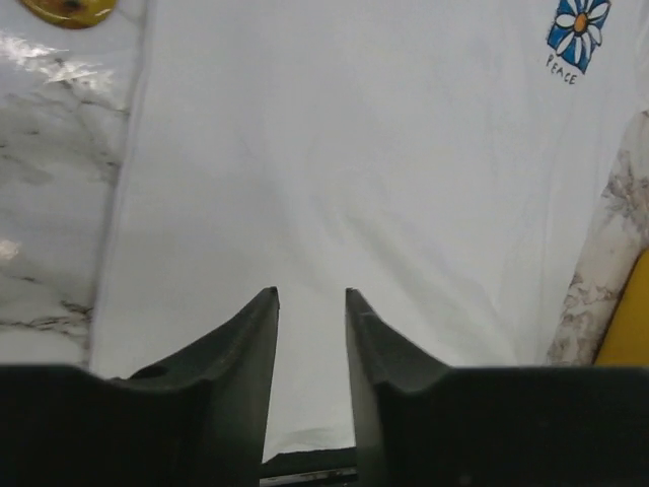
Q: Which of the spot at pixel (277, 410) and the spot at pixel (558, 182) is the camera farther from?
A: the spot at pixel (558, 182)
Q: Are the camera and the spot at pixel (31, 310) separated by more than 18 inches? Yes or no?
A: no
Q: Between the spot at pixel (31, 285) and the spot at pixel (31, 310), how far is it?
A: ~0.5 inches
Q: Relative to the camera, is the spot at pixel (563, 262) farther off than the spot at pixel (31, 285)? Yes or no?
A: yes
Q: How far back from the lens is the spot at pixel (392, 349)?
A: ~3.5 inches
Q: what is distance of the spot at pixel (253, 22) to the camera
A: ~8.6 inches
